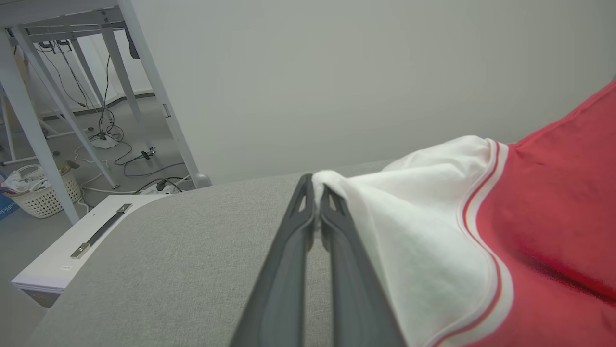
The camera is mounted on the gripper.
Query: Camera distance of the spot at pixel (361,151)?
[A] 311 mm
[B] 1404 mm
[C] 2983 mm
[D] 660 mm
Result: D
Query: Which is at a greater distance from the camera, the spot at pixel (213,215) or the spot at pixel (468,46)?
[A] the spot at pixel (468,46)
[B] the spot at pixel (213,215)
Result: A
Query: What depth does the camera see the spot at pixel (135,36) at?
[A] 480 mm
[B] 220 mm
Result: A
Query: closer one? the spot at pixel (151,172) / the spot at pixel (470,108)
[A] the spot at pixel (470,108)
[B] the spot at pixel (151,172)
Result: A
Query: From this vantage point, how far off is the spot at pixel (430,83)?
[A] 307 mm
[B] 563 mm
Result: B
